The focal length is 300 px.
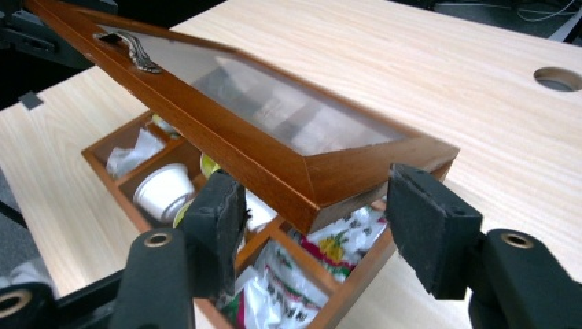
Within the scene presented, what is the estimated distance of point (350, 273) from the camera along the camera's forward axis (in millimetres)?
178

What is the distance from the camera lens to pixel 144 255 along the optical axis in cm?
6.2

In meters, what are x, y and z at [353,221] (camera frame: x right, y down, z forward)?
(0.045, 0.041, 0.211)

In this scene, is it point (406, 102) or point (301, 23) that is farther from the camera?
point (301, 23)

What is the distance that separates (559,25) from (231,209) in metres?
2.08

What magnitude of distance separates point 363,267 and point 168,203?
0.520 feet

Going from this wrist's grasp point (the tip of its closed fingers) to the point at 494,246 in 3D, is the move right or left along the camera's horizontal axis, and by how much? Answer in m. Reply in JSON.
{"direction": "right", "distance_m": 0.034}

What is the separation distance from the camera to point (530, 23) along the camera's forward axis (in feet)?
5.00

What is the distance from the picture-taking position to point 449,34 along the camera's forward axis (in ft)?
1.41

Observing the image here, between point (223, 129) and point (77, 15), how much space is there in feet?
0.54

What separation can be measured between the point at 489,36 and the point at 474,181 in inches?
10.66

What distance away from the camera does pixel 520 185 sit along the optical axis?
0.865 ft

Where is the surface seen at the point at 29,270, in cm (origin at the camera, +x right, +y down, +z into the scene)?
(-28.5, 11.7, 32.3)

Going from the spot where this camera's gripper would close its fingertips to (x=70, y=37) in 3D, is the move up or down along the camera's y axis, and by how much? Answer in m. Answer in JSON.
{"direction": "up", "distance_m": 0.076}

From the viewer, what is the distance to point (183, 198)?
0.805ft

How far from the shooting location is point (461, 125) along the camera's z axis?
1.037 feet

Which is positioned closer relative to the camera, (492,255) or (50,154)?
(492,255)

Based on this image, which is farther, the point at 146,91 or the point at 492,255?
the point at 146,91

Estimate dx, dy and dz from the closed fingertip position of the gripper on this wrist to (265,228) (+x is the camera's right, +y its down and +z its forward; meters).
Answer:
(-0.026, 0.037, 0.090)

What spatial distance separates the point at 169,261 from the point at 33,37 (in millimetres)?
206

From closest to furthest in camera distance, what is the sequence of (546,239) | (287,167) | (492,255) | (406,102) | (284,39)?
(492,255), (287,167), (546,239), (406,102), (284,39)

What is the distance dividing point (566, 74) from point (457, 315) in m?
0.34

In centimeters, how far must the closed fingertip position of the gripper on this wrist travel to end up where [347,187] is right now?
2.3

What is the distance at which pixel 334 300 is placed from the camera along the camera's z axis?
0.551 ft

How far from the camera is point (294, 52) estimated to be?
1.439ft

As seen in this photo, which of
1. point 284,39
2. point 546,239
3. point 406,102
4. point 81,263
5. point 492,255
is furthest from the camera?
point 284,39

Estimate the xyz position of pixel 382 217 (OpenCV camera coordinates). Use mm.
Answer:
(62, 36, 201)
